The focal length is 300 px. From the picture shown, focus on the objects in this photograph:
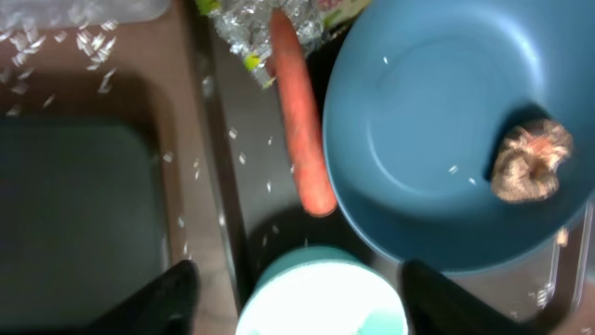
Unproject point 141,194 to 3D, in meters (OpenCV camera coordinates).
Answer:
(-0.110, 0.018, 0.209)

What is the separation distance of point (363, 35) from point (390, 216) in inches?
5.12

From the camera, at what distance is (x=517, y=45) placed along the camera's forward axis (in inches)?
8.22

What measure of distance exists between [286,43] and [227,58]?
0.140ft

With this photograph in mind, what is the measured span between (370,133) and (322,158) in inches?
1.99

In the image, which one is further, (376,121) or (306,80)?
(376,121)

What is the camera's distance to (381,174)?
0.753 ft

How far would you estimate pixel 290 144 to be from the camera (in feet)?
0.643

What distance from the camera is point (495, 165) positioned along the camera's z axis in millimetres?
231

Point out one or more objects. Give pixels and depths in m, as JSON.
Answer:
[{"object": "white bowl", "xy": [321, 302], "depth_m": 0.234}, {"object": "blue plate", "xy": [438, 140], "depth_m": 0.229}]

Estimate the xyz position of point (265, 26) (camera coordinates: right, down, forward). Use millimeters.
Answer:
(-22, -91, 194)

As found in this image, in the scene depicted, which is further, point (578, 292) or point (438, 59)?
point (578, 292)

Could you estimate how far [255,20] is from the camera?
19.4 centimetres

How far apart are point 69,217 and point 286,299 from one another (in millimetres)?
165

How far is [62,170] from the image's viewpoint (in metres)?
0.201

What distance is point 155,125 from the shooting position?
205 mm

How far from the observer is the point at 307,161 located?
19.2 cm

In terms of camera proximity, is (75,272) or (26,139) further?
(75,272)
